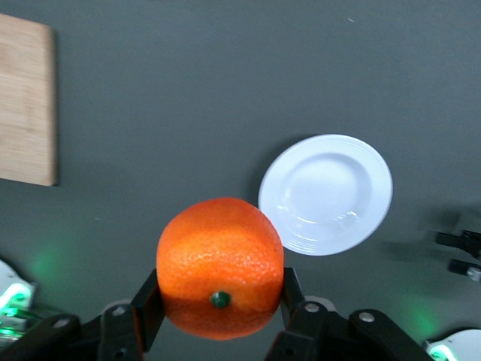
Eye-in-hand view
Question: If the left half of the photo were blacked out, could you still see the plate at pixel (326, 189)?
Answer: yes

Question: Sliding the camera sideways to get the plate at pixel (326, 189) out of the shot quickest, which way should it move, left or right?
Answer: left

